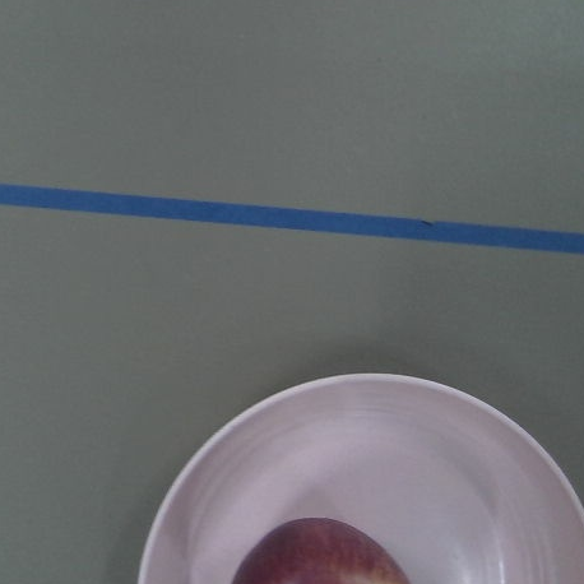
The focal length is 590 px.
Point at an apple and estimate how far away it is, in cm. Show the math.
Pixel: (316, 562)
Endpoints: (241, 562), (395, 562)
Apparent span = 395 - 241 = 154 px
Actual span: about 6.0 cm
Depth = focal length * actual span / apparent span = 590 * 6.0 / 154 = 23.0 cm
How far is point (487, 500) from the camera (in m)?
0.27
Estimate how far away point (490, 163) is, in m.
0.28
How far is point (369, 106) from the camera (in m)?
0.29
